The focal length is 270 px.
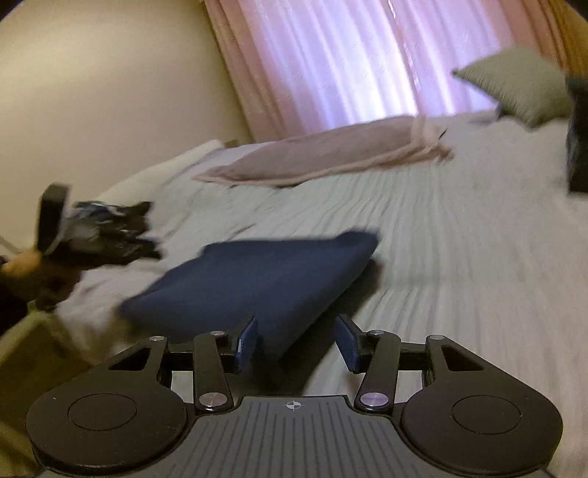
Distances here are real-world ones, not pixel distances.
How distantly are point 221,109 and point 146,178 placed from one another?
95.0 cm

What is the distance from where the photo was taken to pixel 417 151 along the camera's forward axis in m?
0.624

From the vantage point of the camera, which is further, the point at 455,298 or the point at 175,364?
the point at 455,298

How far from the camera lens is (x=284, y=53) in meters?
1.616

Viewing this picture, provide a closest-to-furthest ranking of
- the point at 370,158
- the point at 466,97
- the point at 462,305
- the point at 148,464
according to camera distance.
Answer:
the point at 148,464
the point at 462,305
the point at 370,158
the point at 466,97

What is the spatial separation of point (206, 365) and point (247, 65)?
226.2cm

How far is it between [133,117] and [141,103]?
12.1cm

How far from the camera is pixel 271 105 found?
1.888 metres

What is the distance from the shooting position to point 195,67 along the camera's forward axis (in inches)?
63.77

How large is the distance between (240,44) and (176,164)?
3.815 feet

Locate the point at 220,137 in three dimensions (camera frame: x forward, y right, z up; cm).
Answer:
(188.7, -52.3, 87.8)

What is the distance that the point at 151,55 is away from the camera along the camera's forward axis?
1.308 metres

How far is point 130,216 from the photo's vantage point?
0.928m

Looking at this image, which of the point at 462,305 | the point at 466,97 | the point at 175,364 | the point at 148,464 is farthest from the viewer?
the point at 466,97

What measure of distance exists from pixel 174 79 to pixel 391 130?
1620 mm

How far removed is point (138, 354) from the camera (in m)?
0.076

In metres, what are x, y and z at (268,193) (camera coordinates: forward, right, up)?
(0.782, -0.062, 0.177)

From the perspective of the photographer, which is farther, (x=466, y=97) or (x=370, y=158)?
(x=466, y=97)

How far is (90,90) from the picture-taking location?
3.417ft

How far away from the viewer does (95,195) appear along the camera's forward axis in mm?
1184

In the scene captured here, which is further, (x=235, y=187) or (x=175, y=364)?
(x=235, y=187)

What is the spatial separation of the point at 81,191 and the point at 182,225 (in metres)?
0.921

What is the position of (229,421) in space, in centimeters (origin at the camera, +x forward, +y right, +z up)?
(5.0, -1.3, -3.6)
